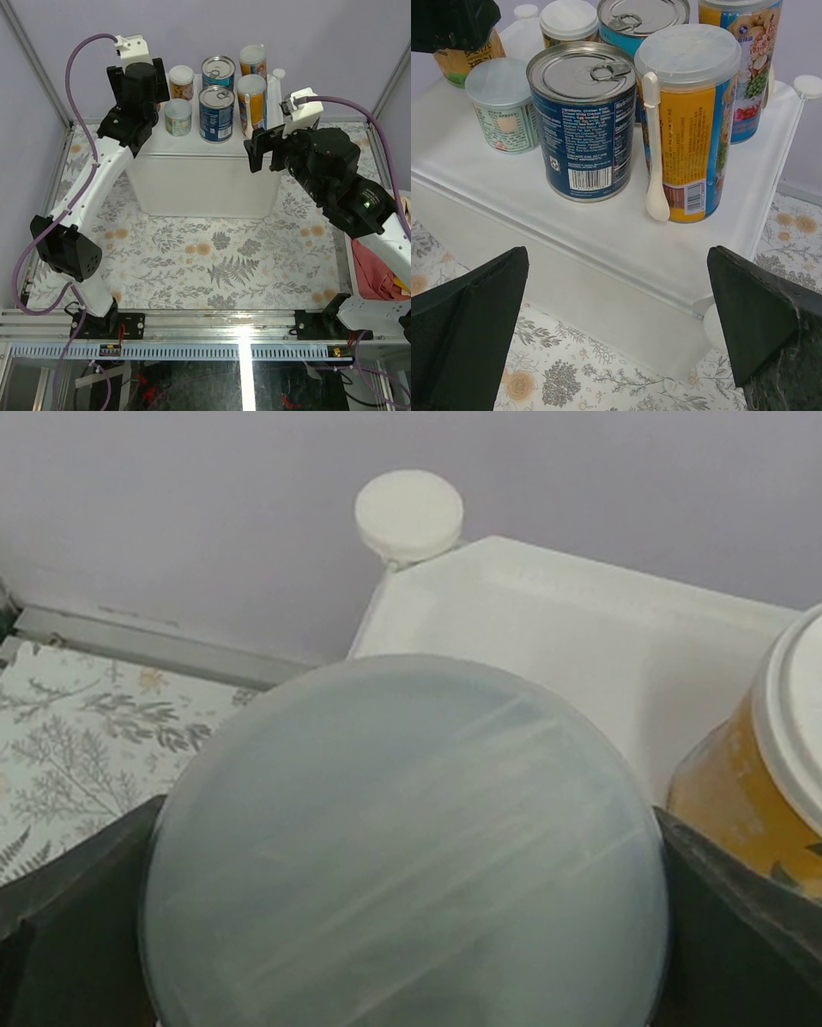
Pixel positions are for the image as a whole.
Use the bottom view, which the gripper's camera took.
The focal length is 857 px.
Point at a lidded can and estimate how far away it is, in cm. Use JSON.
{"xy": [395, 834], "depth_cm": 11.9}
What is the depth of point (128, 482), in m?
0.51
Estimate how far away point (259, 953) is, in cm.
11.2
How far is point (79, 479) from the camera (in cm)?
52.4
